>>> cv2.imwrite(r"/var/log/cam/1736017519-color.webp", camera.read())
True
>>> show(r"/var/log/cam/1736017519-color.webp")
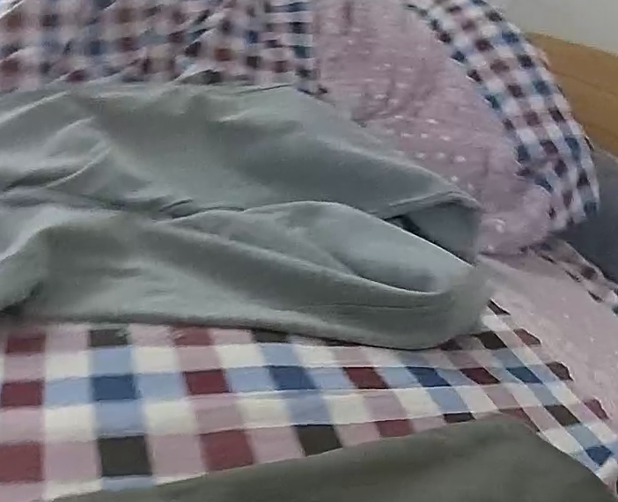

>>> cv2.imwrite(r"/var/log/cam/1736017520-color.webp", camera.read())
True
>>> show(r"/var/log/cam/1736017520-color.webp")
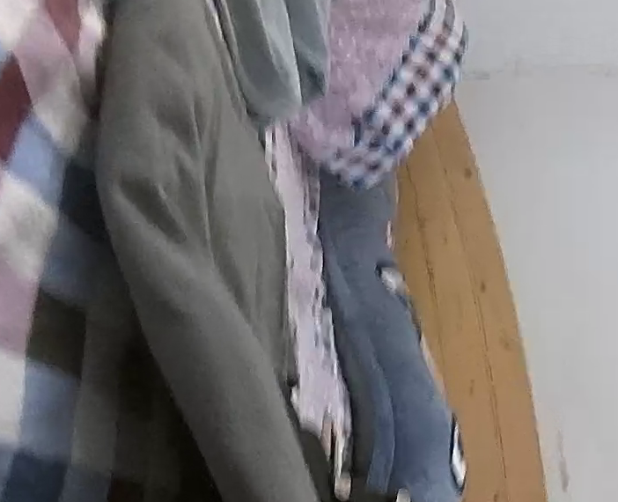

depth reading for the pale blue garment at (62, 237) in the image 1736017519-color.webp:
344 mm.
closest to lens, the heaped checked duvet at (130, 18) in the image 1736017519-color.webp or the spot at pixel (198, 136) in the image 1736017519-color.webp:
The spot at pixel (198, 136) in the image 1736017519-color.webp.
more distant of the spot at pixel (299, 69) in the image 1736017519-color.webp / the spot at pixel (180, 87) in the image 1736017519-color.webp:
The spot at pixel (299, 69) in the image 1736017519-color.webp.
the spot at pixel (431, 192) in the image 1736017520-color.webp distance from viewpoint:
1423 mm.
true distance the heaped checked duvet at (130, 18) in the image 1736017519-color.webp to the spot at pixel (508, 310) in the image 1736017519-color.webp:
621 mm.
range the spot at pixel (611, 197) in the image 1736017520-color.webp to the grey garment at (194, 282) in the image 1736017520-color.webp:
1545 mm.
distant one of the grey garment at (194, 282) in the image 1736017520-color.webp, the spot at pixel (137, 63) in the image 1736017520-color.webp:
The spot at pixel (137, 63) in the image 1736017520-color.webp.
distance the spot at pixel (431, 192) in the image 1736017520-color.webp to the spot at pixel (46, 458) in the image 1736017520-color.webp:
1369 mm.
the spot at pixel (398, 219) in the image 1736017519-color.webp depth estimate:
597 mm.
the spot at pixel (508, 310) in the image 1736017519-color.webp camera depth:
496 mm.
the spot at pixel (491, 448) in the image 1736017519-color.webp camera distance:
251 mm.
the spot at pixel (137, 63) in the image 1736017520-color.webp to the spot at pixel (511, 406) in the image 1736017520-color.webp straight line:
1123 mm.
